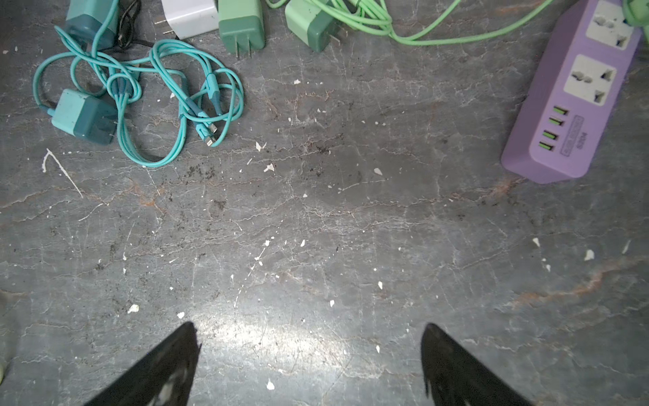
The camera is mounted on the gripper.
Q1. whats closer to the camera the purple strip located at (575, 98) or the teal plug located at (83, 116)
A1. purple strip

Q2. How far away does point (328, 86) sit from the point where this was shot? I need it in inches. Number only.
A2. 9.4

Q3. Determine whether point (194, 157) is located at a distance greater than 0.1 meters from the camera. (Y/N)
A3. Y.

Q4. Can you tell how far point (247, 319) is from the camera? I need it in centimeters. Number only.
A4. 22.9

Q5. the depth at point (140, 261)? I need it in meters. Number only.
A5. 0.240

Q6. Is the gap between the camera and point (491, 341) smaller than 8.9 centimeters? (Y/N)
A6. N.

